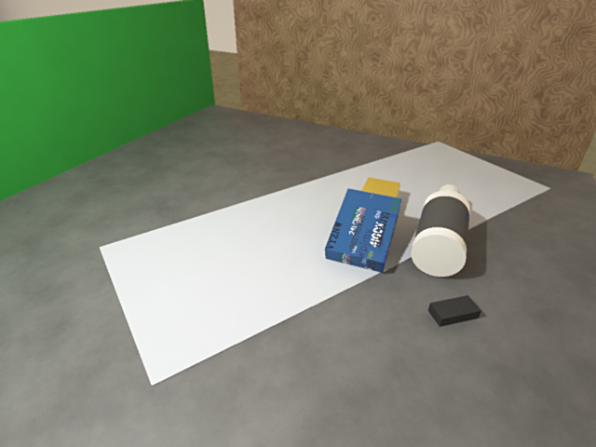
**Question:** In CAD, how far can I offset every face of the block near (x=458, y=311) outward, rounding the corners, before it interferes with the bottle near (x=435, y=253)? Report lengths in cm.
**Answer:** Approximately 3 centimeters

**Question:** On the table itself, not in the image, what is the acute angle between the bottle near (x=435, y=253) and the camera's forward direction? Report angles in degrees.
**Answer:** Approximately 22°

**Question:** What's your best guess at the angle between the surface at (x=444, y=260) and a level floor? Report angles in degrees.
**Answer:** Approximately 90°

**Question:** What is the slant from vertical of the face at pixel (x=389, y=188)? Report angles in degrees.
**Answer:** Approximately 90°

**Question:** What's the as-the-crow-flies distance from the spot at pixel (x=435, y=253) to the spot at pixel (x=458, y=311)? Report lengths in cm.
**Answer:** Approximately 7 centimeters

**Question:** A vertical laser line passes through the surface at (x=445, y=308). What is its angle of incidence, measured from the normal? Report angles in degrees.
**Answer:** Approximately 0°

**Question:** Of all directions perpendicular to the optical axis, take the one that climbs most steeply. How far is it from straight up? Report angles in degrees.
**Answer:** Approximately 35°

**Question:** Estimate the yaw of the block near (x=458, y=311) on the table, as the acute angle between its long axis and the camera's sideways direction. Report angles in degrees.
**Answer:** Approximately 15°

